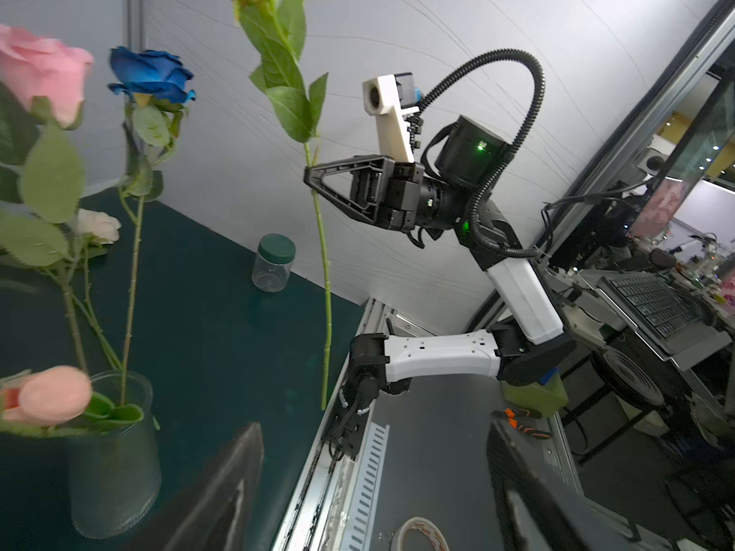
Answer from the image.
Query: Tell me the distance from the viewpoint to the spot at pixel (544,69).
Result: 55.2 cm
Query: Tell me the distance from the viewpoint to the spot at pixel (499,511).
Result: 9.0 cm
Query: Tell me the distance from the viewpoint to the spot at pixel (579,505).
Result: 6.4 cm
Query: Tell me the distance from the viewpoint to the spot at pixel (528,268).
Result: 42.9 cm
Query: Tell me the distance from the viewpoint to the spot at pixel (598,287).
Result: 53.8 cm
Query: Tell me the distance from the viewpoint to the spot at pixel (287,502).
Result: 46.4 cm
